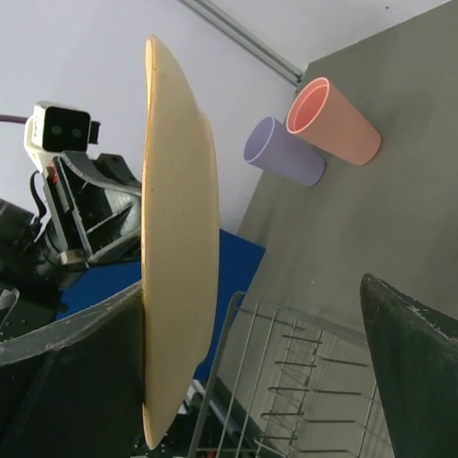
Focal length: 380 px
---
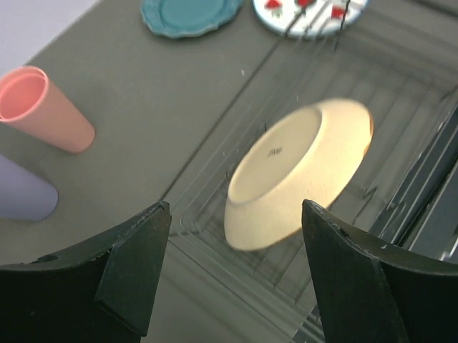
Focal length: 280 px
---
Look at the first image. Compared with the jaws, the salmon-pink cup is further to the right in the image.
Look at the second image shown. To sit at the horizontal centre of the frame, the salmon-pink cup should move right.
